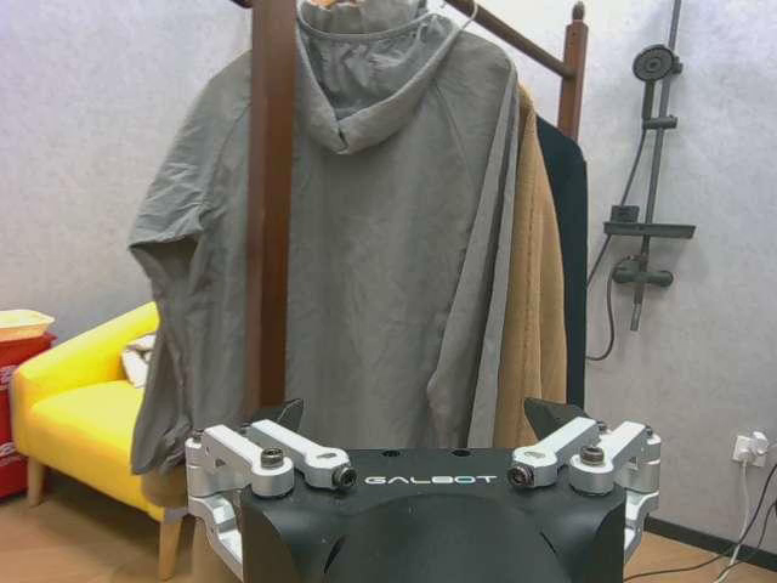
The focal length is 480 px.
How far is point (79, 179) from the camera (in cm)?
193.7
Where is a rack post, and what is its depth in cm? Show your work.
Position in the image: (273, 55)
Edges: (248, 207), (288, 208)
Apparent span = √((288 − 248)² + (208 − 207)²) = 40 px
Physical span ≈ 4.5 cm
Distance = focal length × physical span ÷ apparent span = 480 × 4.5 ÷ 40 = 54.0 cm
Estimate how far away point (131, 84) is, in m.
2.079
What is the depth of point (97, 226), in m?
2.026
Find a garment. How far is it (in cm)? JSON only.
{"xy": [565, 163], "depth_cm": 76.4}
